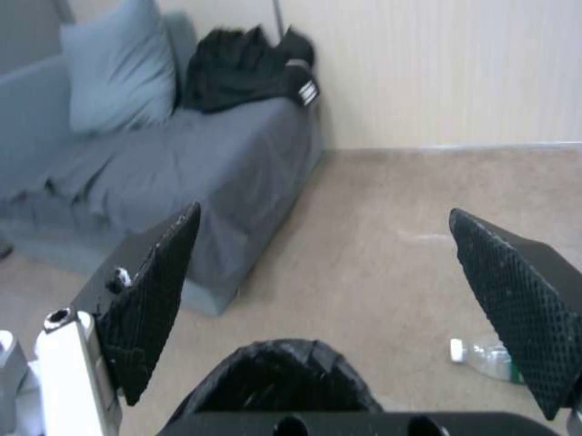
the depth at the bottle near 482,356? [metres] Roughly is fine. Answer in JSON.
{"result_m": 0.52}
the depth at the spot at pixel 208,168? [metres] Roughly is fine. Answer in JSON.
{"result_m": 0.72}
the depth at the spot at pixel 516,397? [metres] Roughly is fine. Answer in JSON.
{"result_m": 0.49}
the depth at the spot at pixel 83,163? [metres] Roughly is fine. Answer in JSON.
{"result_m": 1.02}
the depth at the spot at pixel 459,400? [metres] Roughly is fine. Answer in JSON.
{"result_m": 0.51}
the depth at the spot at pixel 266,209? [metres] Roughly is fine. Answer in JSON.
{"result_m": 0.86}
